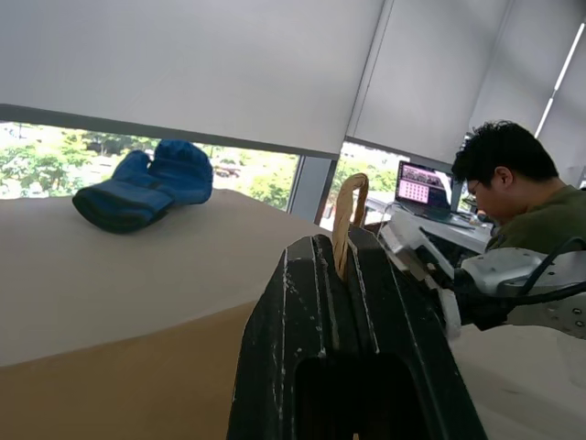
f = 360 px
**Question:** Give me the range from the camera to the spot at pixel (x=346, y=192). Use a full sentence.
**Answer:** The z-distance from the camera to the spot at pixel (x=346, y=192) is 8.9 cm.

**Question:** Hey, which is nearer the camera, the spot at pixel (x=578, y=248) or the spot at pixel (x=158, y=230)? Use a full sentence.
**Answer:** Checking the spot at pixel (x=578, y=248) against the spot at pixel (x=158, y=230), the one with less depth is the spot at pixel (x=578, y=248).

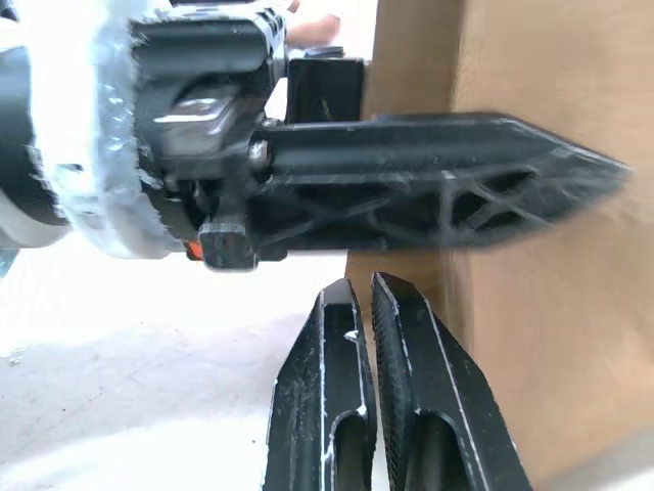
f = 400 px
**Question:** Give me the range from the camera to the spot at pixel (x=58, y=103). Use a full sentence.
**Answer:** The z-distance from the camera to the spot at pixel (x=58, y=103) is 6.7 cm.

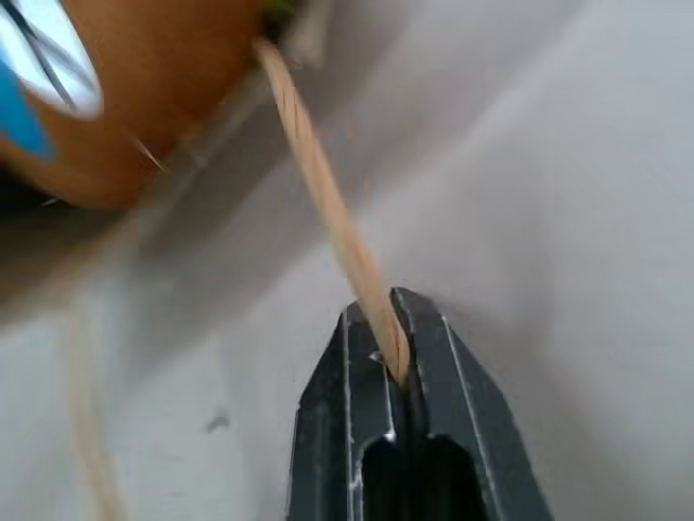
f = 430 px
**Question:** Give me the range from the camera to the spot at pixel (x=580, y=371). Use a full sentence.
**Answer:** The z-distance from the camera to the spot at pixel (x=580, y=371) is 8.1 cm.

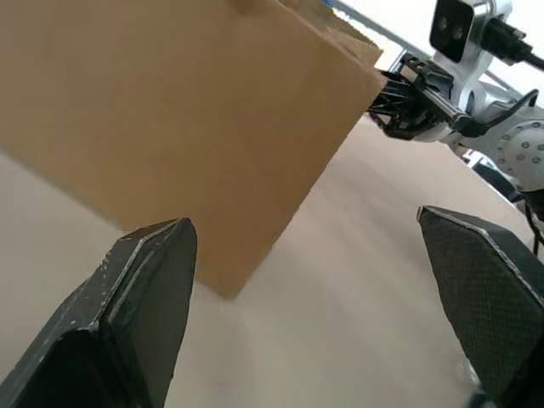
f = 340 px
**Question:** Give me the range from the camera to the spot at pixel (x=507, y=313). Use a full sentence.
**Answer:** The z-distance from the camera to the spot at pixel (x=507, y=313) is 6.2 cm.

